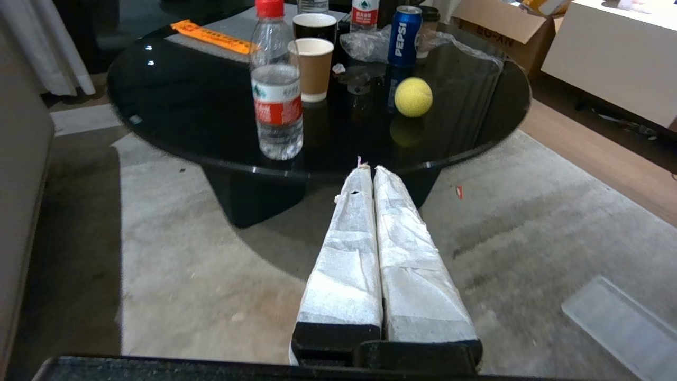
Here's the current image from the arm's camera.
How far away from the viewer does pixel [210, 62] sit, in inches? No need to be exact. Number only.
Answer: 31
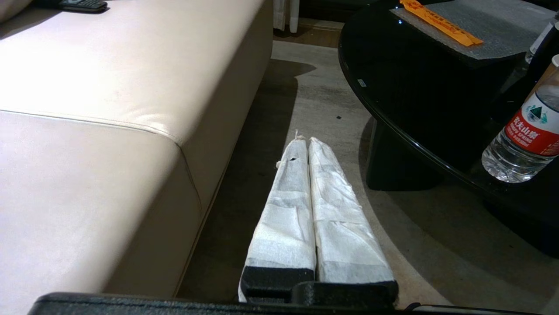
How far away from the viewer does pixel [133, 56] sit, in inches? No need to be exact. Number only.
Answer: 23
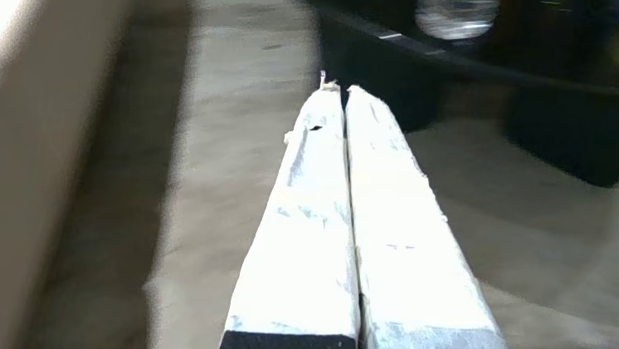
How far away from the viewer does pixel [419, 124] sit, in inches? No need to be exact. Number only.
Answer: 43
